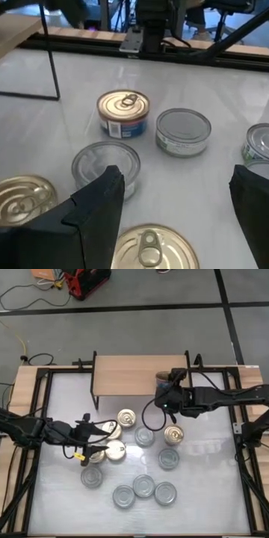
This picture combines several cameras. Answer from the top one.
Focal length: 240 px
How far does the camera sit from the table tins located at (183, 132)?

36.9 cm

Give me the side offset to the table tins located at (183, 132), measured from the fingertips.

right 3.3 cm

